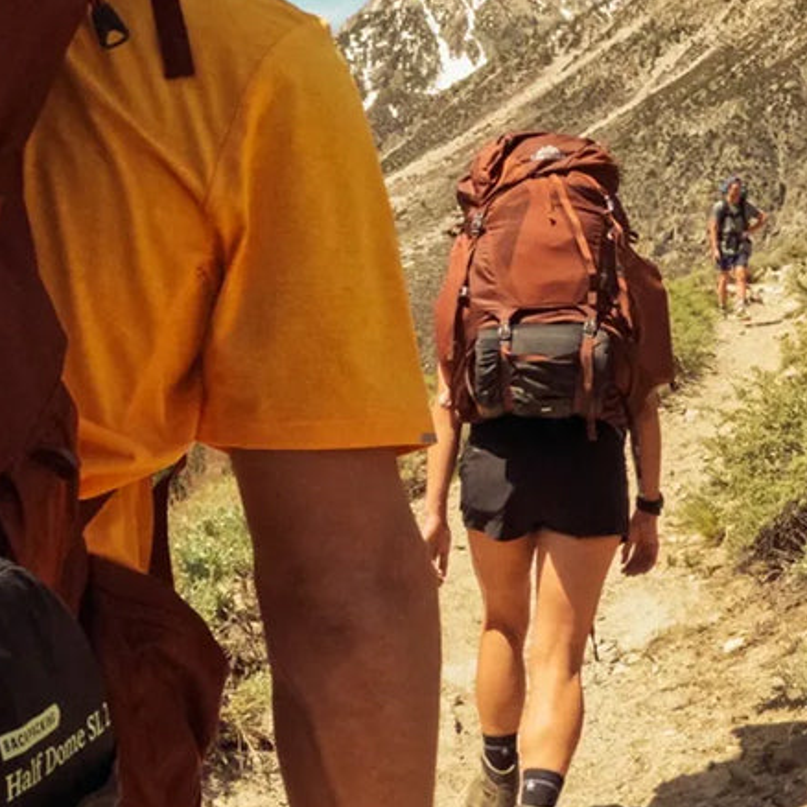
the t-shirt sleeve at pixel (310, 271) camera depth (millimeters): 1080
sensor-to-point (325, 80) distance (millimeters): 1071
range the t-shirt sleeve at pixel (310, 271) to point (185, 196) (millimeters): 78
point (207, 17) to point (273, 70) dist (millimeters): 46
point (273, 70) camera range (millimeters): 1063
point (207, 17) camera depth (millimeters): 1070
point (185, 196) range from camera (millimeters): 1068
